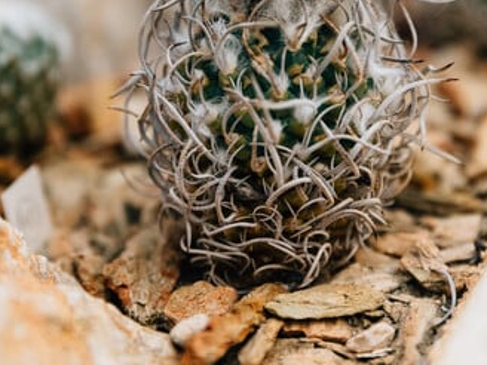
distance camera to pixel 256,254 - 0.281 meters
further back: pixel 207,104 or pixel 72,201 - pixel 72,201
estimated 3D distance, the pebble at 199,300 to the dried bark chip at 325,301 - 0.026 meters
